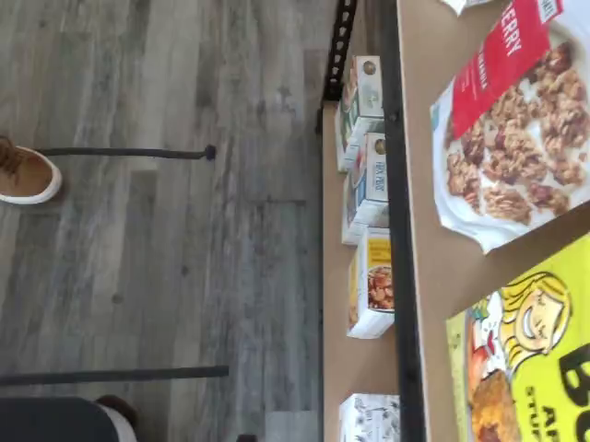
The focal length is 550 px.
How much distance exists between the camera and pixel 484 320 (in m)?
0.290

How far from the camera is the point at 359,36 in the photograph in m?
1.357

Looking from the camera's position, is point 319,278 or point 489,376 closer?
point 489,376

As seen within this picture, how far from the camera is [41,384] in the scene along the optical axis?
1.003 meters

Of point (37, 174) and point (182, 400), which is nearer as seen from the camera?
point (182, 400)

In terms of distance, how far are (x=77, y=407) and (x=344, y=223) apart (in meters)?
0.559

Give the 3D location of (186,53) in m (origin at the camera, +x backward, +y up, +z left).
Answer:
(-1.306, 0.415, 0.272)

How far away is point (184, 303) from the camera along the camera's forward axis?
1072 mm

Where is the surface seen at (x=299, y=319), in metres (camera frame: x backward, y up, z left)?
(-1.071, -0.172, 0.007)

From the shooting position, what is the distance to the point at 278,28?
4.435 ft

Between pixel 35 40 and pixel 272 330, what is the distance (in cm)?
88.2

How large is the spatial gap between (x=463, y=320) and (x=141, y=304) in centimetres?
85.4

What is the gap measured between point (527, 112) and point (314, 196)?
0.900 metres

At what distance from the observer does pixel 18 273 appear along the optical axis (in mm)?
1081

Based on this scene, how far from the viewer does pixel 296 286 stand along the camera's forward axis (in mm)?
1096

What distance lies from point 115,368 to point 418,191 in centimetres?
81.3

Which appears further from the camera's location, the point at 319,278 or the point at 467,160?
the point at 319,278

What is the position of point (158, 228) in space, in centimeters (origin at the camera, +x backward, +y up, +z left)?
(-113.0, 0.5, 29.4)

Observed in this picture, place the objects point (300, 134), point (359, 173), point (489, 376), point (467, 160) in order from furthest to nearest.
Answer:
1. point (300, 134)
2. point (359, 173)
3. point (467, 160)
4. point (489, 376)

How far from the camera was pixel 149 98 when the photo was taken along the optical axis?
4.110ft

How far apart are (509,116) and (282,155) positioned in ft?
3.073

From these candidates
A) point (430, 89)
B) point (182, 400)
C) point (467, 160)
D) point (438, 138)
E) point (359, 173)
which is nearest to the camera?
point (467, 160)

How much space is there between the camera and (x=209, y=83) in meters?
1.276
